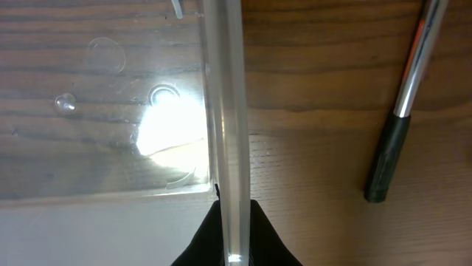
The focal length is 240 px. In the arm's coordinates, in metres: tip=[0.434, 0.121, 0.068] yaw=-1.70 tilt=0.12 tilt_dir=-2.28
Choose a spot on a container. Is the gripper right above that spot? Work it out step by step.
Container: at (123, 126)
Going straight down, the gripper lands at: (223, 129)
Offset right in the picture ≈ -0.065 m
Offset up in the picture ≈ 0.005 m
Picture right, in the arm's axes = (cos(yaw), sin(yaw)) = (cos(-1.70), sin(-1.70)) = (-0.129, -0.992)
Picture up, in the arm's axes = (-sin(yaw), cos(yaw)) = (0.992, -0.129)
Move = offset right * picture right + offset up * picture up = -0.065 * (-0.129, -0.992) + 0.005 * (0.992, -0.129) = (0.013, 0.064) m
Target = tip + move = (0.434, 0.121) + (0.013, 0.064) = (0.447, 0.185) m
Length of the move = sqrt(0.013^2 + 0.064^2) = 0.065 m
Lined up (within 0.02 m)? 0.065 >= 0.02, so no
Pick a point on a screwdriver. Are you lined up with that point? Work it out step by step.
Screwdriver: at (389, 146)
Going straight down, the gripper lands at: (223, 129)
Offset right in the picture ≈ 0.118 m
Offset up in the picture ≈ -0.013 m
Picture right, in the arm's axes = (cos(yaw), sin(yaw)) = (cos(-1.70), sin(-1.70)) = (-0.129, -0.992)
Picture up, in the arm's axes = (-sin(yaw), cos(yaw)) = (0.992, -0.129)
Move = offset right * picture right + offset up * picture up = 0.118 * (-0.129, -0.992) + (-0.013) * (0.992, -0.129) = (-0.028, -0.115) m
Target = tip + move = (0.434, 0.121) + (-0.028, -0.115) = (0.406, 0.006) m
Length of the move = sqrt((-0.028)^2 + (-0.115)^2) = 0.118 m
Lined up (within 0.02 m)? 0.118 >= 0.02, so no
